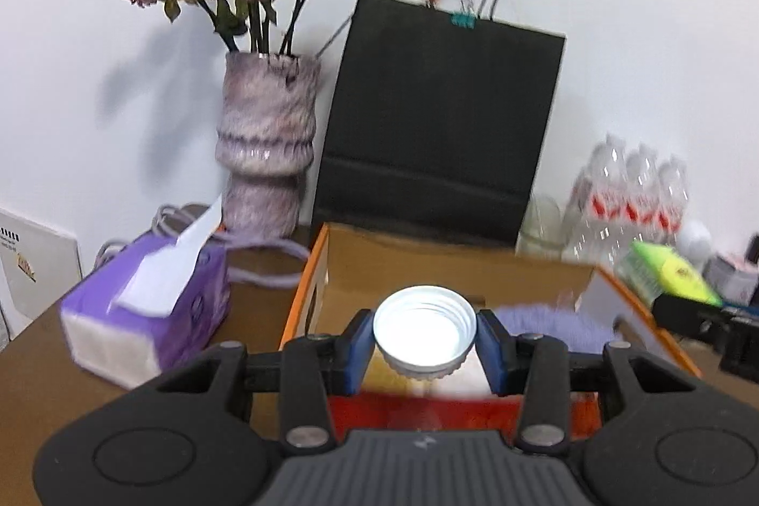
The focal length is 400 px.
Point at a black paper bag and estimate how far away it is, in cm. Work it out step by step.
Pixel: (440, 111)
Opposite edges: (332, 106), (539, 152)
Size in pixels = √((539 - 332)² + (152 - 106)²) = 212 px
Physical size ≈ 25.1 cm
Distance from the camera = focal length · physical size / size in pixels = 400 · 25.1 / 212 = 47.4 cm
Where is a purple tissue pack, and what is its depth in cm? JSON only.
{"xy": [117, 344], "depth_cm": 21.1}
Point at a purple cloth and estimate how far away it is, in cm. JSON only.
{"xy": [581, 331], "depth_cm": 34.6}
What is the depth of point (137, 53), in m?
0.518
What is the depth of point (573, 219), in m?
0.587
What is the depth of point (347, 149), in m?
0.467
